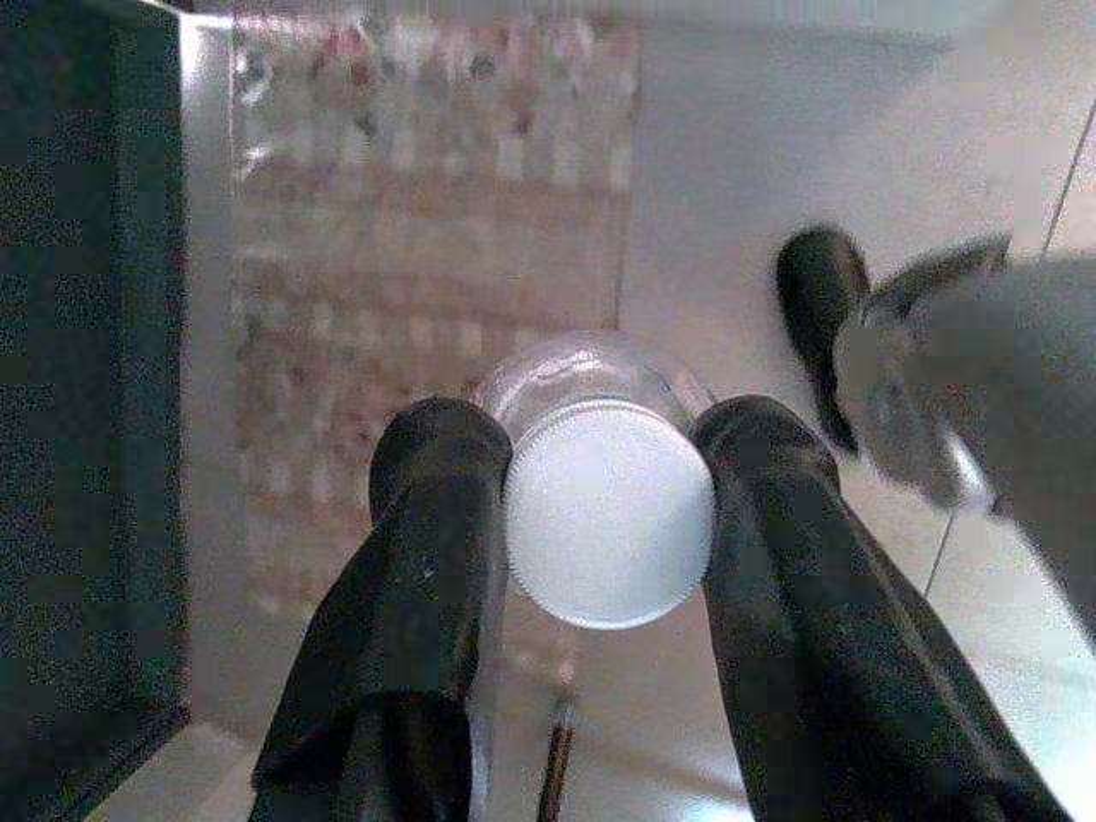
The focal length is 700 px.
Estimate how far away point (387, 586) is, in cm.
6.2
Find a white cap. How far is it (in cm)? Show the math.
Pixel: (610, 492)
Edges: (609, 401), (609, 629)
Size in the image = 629 − 401 = 228 px
Physical size ≈ 3.0 cm
Depth = focal length × physical size / size in the image = 700 × 3.0 / 228 = 9.2 cm
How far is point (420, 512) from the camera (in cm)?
7.0
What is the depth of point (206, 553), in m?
0.81
